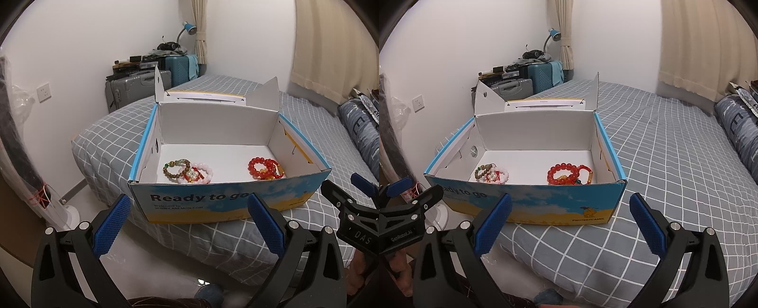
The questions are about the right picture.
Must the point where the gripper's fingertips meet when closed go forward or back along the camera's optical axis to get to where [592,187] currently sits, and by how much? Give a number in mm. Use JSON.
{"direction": "forward", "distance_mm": 39}

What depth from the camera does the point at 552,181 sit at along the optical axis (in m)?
0.306

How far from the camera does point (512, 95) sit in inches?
35.66

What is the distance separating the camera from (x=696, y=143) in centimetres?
51.0

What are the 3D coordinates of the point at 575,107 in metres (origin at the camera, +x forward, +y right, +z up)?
(0.570, 0.011, 0.189)

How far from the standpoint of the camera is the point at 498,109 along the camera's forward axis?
1.613 ft

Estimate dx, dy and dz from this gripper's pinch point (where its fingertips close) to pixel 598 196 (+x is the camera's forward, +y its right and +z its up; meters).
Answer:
(0.053, 0.032, -0.019)

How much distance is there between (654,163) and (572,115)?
26.6 centimetres

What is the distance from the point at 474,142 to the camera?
337 millimetres

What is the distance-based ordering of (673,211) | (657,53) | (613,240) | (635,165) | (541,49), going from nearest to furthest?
(613,240) < (673,211) < (635,165) < (657,53) < (541,49)

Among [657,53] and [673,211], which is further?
[657,53]

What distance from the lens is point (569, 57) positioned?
1.163 m

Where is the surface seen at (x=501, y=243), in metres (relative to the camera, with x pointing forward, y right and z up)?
(0.213, -0.133, -0.169)

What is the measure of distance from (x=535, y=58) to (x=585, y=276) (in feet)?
4.555

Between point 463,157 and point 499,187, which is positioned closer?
point 499,187

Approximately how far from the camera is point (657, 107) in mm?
853

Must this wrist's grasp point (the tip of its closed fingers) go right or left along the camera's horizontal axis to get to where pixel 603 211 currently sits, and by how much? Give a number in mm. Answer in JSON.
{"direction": "right", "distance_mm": 46}

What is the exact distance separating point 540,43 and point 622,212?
62.17 inches

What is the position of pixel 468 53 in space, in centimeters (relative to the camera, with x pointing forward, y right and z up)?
(64.5, -74.2, 72.3)

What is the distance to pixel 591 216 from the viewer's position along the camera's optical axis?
214 mm

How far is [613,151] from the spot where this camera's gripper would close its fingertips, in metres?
0.115

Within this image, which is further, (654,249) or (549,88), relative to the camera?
(549,88)

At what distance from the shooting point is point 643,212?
0.084 metres

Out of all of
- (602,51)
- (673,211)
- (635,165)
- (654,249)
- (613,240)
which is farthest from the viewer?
(602,51)

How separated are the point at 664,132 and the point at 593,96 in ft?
1.324

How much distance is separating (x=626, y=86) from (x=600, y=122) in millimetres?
1070

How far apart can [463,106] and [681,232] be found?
1.210 metres
